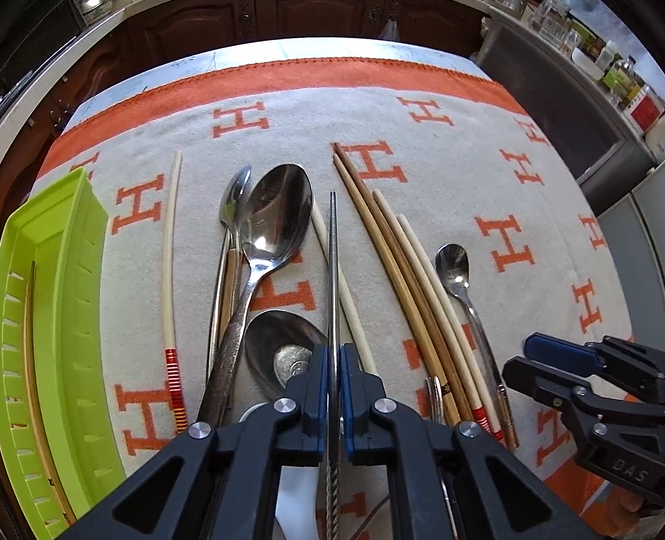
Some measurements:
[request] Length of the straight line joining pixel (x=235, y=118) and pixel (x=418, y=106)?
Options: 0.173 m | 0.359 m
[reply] 0.173 m
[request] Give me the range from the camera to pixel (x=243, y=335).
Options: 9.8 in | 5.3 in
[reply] 5.3 in
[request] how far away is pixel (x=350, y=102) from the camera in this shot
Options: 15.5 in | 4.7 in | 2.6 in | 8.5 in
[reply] 8.5 in
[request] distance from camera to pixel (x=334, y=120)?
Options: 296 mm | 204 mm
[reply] 204 mm
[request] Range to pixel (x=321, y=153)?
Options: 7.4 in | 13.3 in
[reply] 7.4 in
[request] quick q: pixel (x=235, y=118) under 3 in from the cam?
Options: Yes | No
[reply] No
